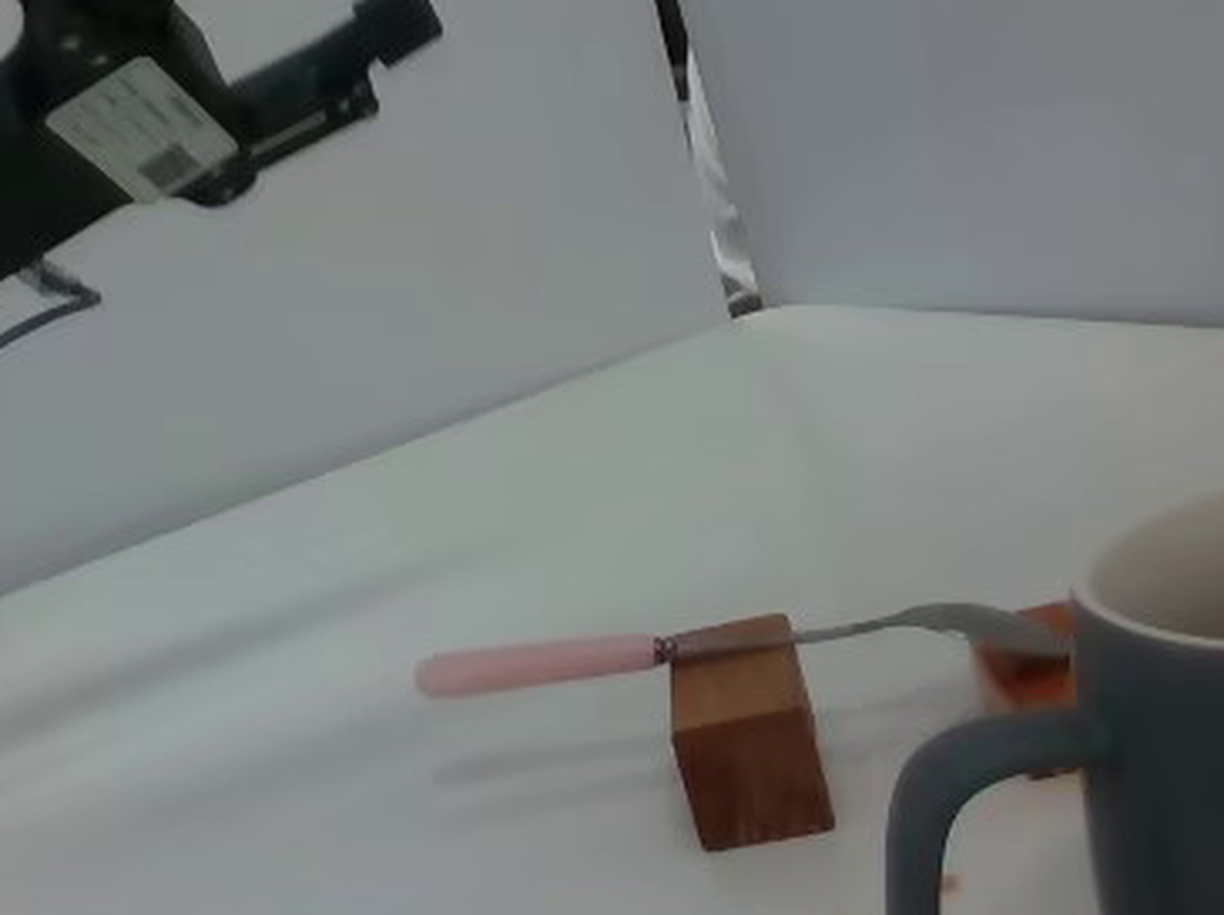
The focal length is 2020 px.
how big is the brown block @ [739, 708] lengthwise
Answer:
approximately 1.7 inches
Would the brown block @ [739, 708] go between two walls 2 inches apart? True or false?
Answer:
true
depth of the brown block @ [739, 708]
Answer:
approximately 17.6 inches
